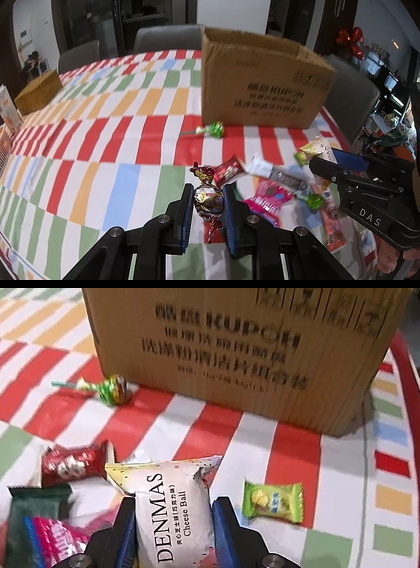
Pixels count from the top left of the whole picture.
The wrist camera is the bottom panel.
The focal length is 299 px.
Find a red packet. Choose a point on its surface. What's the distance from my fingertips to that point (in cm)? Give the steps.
Where the fingertips would meet: pixel (177, 507), depth ~ 12.9 cm
Red packet: pixel (72, 465), depth ~ 20.4 cm
Ahead = object depth - fingertip depth = 20.4 - 12.9 = 7.5 cm
Right of the fingertips ~ -7.5 cm
Down from the fingertips ~ -0.8 cm
Total distance = sqrt(ahead**2 + right**2 + down**2) = sqrt(7.5**2 + (-7.5)**2 + (-0.8)**2) = 10.6 cm
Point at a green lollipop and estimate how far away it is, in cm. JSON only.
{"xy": [108, 388], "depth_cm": 24.8}
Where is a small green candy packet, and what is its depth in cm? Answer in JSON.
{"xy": [272, 501], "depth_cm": 18.4}
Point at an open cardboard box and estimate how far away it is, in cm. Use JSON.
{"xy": [239, 315], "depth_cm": 17.8}
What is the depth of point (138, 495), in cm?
10.8
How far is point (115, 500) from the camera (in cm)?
20.4
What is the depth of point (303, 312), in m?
0.16
